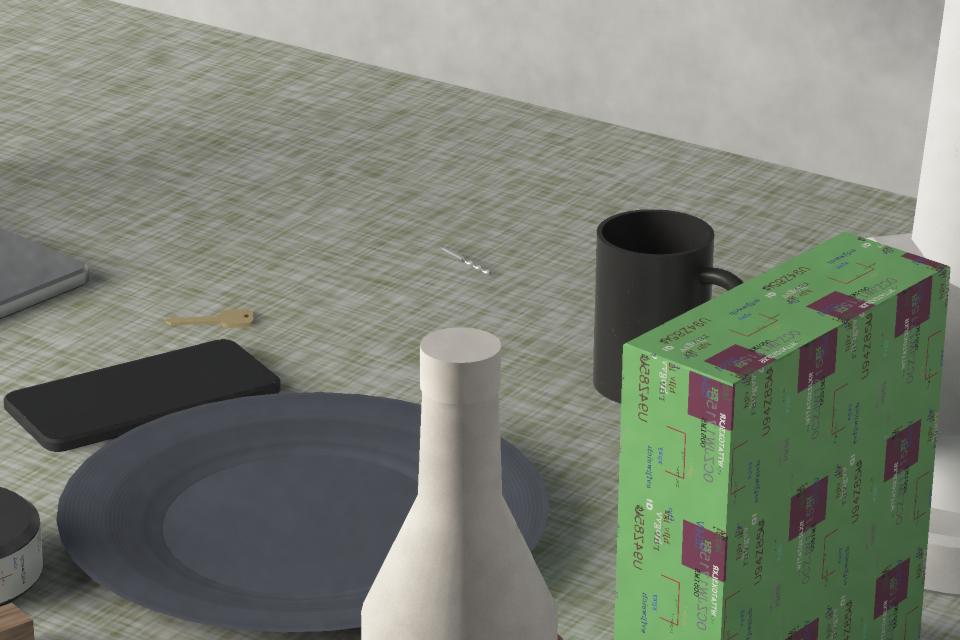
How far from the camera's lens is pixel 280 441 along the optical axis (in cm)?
163.1

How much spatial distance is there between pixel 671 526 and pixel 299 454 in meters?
0.394

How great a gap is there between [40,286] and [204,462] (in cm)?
25.2

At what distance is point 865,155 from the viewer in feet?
6.500

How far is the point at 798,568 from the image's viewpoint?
4.301 feet

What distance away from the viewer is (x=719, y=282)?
1656mm

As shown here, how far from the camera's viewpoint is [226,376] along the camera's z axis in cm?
170.3

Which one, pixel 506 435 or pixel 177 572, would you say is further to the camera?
pixel 506 435

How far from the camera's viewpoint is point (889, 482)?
53.21 inches

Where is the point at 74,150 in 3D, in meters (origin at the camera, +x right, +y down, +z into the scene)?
(-0.284, -0.119, 2.039)

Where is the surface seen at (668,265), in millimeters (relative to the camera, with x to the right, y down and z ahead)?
(107, -31, 1648)

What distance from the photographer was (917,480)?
137.2 cm

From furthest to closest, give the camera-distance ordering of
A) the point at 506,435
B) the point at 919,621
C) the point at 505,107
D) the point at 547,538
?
the point at 505,107, the point at 506,435, the point at 547,538, the point at 919,621

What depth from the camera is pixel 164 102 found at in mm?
2124

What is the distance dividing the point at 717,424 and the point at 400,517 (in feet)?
1.178

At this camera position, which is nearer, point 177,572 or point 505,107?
point 177,572

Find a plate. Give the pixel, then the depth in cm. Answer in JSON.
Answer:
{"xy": [261, 508], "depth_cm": 156.9}

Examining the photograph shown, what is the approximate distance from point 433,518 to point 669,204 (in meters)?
0.894
